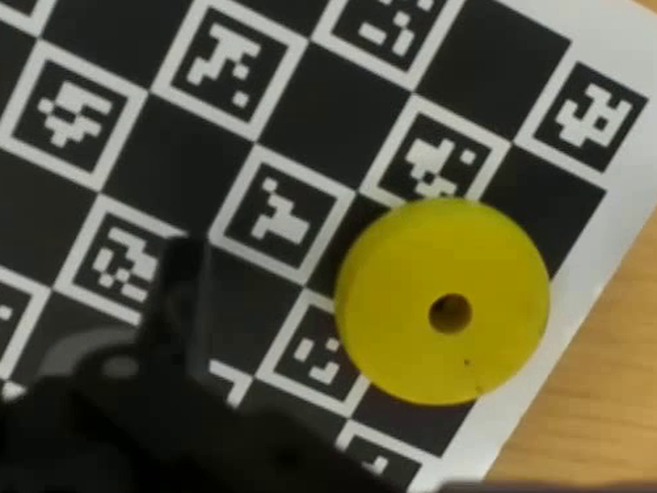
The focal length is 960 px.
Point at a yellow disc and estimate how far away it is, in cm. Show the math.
Position in the image: (439, 302)
Endpoints: (365, 376), (516, 226)
Size in the image = √((516 − 365)² + (376 − 226)²) = 213 px
True size ≈ 3.7 cm
Depth = focal length × true size / size in the image = 960 × 3.7 / 213 = 16.7 cm
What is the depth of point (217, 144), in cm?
16.6
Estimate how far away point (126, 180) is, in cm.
16.7
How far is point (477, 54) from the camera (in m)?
0.16
